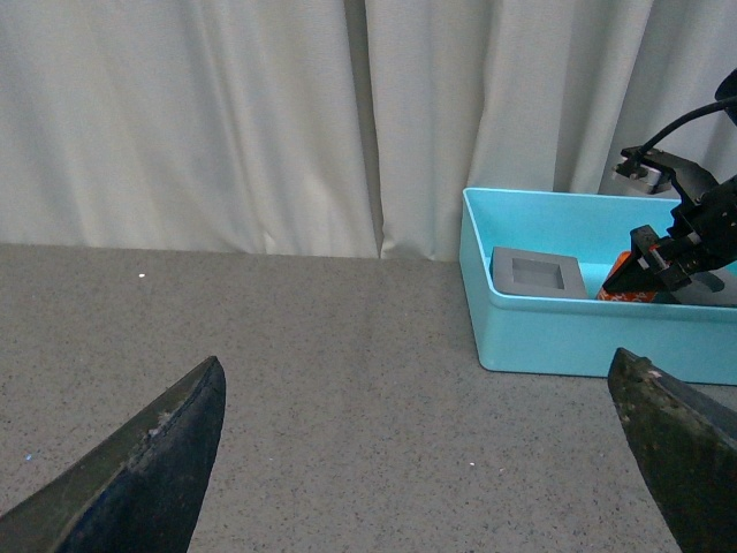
Query: If I wanted my jaws lined up with the box @ <525, 333>, how far would I slide sideways?
Result: It comes to 14 centimeters right.
Query: Tool tip moves 40 centimeters along its heading. Still short of the box @ <525, 333> afterwards? (Y/N)
Result: N
